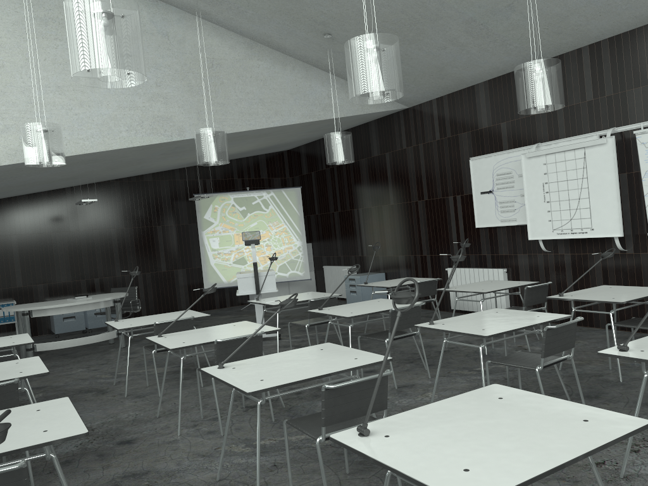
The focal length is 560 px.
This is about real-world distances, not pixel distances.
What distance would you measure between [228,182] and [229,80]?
172 inches

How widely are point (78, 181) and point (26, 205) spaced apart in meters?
1.12

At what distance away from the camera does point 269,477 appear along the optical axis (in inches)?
130

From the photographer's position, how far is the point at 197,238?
11.2m

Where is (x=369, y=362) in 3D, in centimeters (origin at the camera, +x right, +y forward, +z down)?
(25, 312, 67)

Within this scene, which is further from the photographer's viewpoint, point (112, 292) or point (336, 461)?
point (112, 292)

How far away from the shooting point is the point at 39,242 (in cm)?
969

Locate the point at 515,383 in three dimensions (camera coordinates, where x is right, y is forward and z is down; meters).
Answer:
(1.60, 4.70, 1.18)

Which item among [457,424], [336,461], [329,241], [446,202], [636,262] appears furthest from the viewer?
[329,241]

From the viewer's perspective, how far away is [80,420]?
250cm

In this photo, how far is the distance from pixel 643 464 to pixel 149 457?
118 inches

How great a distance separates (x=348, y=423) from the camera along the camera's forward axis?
9.54 ft

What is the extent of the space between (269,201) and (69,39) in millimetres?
7992

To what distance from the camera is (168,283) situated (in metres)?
10.8

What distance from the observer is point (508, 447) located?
1.84 m

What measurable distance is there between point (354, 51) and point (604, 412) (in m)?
2.54

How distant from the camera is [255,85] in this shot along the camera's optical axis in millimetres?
7567

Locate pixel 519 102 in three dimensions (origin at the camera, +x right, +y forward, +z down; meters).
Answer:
(1.60, 4.58, -1.15)

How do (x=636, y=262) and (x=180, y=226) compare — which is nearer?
(x=636, y=262)

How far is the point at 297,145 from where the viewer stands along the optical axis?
11648 mm

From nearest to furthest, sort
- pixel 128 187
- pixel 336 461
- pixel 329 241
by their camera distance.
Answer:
pixel 336 461 → pixel 128 187 → pixel 329 241

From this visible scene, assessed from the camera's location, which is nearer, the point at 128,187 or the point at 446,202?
the point at 446,202

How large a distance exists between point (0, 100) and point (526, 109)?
5.29 m
